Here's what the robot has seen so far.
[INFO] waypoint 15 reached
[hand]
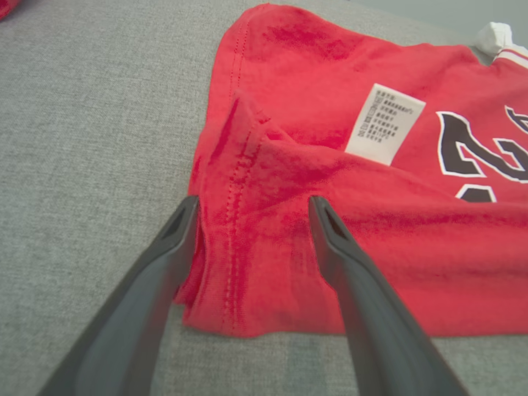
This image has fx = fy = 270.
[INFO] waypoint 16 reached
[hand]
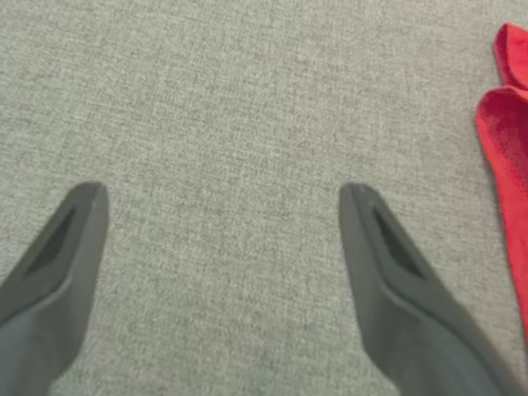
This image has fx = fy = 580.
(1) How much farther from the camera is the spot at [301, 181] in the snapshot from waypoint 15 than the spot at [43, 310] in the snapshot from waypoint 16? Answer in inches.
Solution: 1.6
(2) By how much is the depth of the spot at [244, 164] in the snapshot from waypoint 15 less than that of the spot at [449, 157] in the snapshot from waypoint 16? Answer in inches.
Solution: 3.5
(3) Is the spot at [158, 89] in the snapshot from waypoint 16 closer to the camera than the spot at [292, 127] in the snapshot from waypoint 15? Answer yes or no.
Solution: no
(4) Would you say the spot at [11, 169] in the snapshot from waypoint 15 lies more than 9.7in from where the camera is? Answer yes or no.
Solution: no
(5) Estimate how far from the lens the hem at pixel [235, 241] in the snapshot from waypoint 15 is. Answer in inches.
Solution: 4.1
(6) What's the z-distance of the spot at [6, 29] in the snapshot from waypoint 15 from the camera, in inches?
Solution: 6.0
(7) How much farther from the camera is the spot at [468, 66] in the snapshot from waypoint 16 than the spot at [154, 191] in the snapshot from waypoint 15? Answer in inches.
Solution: 4.1
